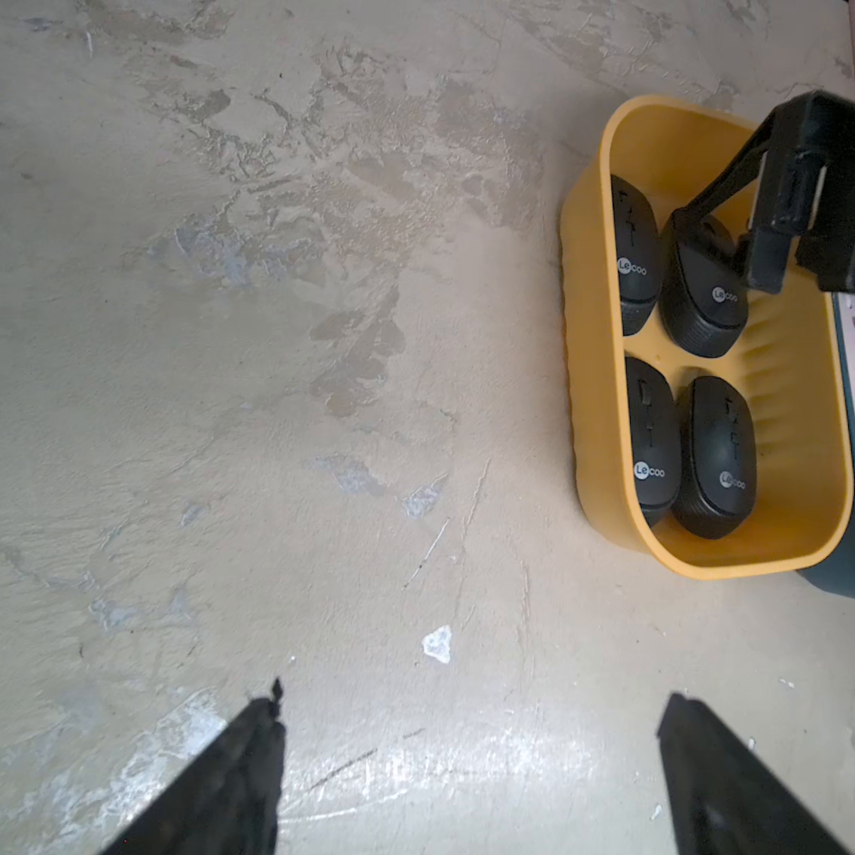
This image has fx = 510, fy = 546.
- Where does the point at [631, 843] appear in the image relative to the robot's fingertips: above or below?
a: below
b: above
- a
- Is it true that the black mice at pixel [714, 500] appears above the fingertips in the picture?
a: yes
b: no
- a
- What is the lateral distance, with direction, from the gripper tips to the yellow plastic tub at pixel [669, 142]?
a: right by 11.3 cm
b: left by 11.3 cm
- a
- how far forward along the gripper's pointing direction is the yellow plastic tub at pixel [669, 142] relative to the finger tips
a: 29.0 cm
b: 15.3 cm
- a
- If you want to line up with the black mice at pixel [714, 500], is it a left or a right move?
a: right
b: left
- a
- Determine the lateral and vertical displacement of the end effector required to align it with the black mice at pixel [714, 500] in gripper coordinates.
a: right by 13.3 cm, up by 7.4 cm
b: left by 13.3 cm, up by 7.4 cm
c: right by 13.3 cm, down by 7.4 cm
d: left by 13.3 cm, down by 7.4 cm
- c
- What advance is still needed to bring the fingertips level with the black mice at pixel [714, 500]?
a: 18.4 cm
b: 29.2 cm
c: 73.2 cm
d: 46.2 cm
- a
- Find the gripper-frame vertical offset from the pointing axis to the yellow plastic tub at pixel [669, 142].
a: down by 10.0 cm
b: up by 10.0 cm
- b
